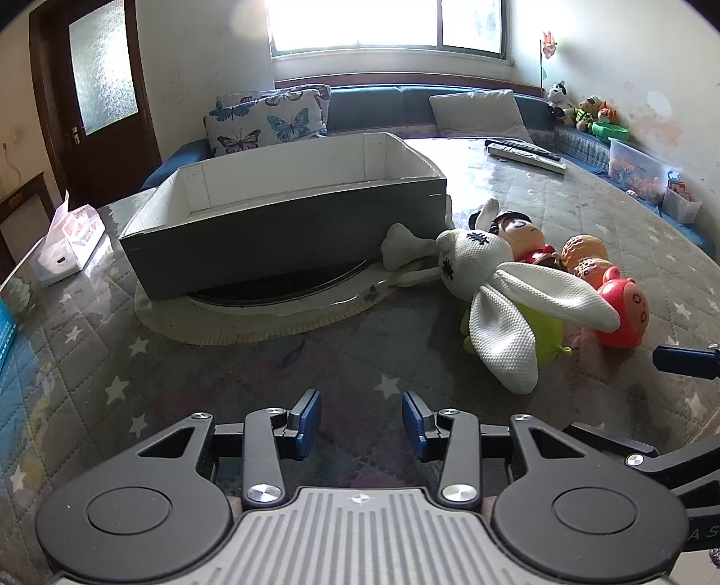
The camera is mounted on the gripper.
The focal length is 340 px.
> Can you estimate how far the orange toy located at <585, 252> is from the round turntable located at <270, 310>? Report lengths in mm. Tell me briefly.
Estimated: 259 mm.
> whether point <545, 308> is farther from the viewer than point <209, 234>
No.
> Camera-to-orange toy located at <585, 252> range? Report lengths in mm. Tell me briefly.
Roughly 229 mm.
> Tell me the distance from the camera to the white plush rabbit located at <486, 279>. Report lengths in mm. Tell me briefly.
181 mm from the camera.
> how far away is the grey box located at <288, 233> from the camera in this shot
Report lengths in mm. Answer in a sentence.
It's about 250 mm away.
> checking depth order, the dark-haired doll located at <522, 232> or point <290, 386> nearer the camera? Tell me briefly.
Point <290, 386>, I think.
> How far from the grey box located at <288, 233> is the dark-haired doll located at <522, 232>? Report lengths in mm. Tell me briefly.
Straight line: 179 mm.
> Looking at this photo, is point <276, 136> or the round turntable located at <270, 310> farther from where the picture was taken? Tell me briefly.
Point <276, 136>, I'd say.
